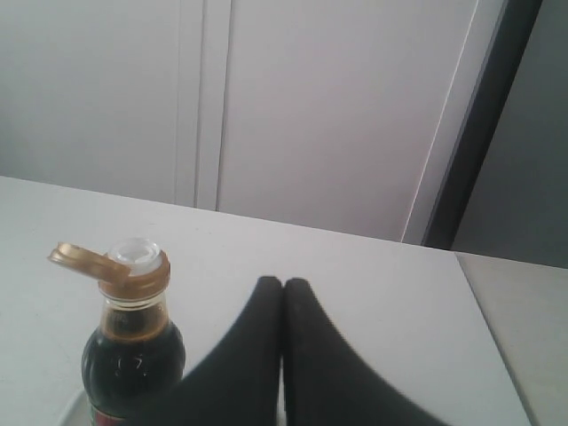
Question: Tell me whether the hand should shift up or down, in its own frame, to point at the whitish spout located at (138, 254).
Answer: Down.

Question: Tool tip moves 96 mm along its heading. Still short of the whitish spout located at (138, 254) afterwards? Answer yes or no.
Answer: Yes.

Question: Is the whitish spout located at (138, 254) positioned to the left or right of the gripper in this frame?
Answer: Left.

